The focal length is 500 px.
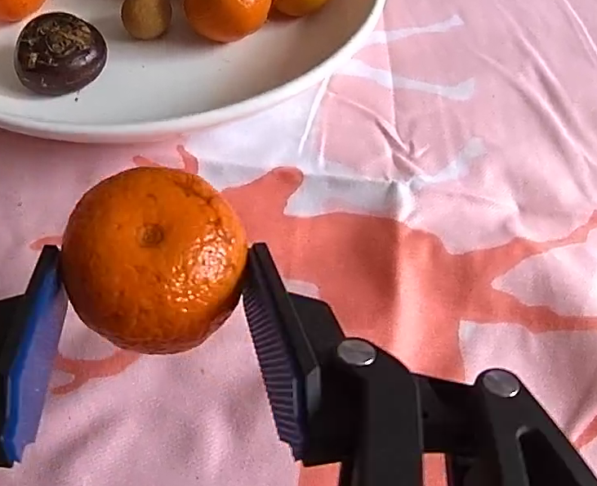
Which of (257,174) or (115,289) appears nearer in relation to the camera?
(115,289)

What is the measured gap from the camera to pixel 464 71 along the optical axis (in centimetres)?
23.1

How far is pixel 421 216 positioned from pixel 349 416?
0.13 meters

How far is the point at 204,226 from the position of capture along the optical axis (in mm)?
109

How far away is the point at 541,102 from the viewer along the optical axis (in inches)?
8.92

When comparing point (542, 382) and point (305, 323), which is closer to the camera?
point (305, 323)

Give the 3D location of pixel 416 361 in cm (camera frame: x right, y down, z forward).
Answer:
(4.3, 4.2, 17.1)

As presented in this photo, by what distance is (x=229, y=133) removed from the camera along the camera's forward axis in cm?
20.3

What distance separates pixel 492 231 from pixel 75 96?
0.18m

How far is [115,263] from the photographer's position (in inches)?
3.92

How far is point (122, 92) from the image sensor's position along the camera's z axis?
0.20 m

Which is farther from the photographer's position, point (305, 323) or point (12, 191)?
point (12, 191)

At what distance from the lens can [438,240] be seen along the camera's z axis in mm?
189

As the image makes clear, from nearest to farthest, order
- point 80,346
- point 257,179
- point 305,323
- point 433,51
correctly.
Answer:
point 305,323 < point 80,346 < point 257,179 < point 433,51

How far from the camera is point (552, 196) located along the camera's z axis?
0.21 meters

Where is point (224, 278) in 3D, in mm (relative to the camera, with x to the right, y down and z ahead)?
(-16, 8, 109)

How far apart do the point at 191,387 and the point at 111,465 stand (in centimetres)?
3.8

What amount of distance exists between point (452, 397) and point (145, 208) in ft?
0.24

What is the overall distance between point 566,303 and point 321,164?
0.12 metres

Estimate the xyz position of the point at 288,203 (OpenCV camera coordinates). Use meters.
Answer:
(-0.004, -0.015, 0.194)

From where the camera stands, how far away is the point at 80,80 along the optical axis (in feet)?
0.62

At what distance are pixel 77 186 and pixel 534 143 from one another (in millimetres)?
204

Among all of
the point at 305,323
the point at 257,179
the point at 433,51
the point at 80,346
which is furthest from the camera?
the point at 433,51
